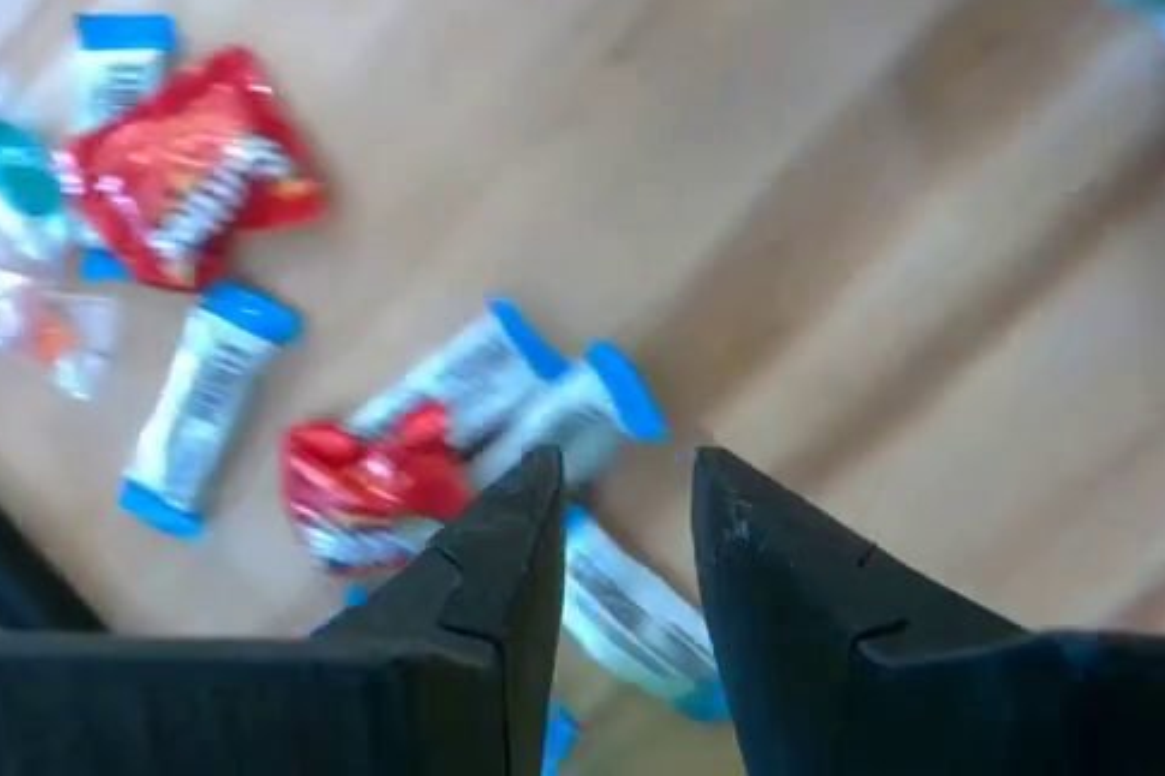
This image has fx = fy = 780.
Operator: How much is the width of the red packet at [193, 169]?
Robot: 7.8 cm.
